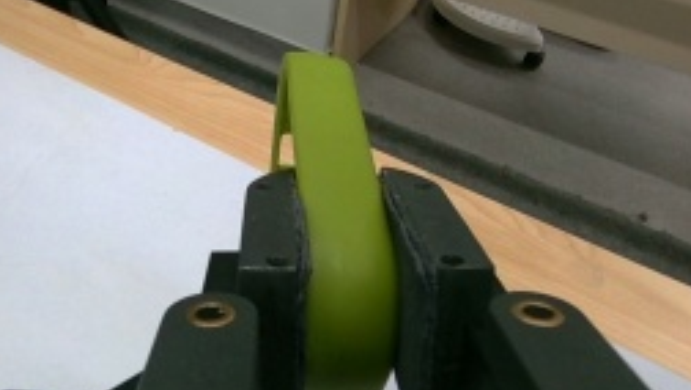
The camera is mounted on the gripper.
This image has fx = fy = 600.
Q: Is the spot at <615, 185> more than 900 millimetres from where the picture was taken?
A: yes
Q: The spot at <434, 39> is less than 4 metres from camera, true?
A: yes
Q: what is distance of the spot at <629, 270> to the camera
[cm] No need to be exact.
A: 42 centimetres
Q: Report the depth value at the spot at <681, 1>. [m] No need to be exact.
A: 1.17 metres
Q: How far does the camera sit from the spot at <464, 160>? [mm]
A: 1511 millimetres
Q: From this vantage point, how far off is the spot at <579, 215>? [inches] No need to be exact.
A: 56 inches
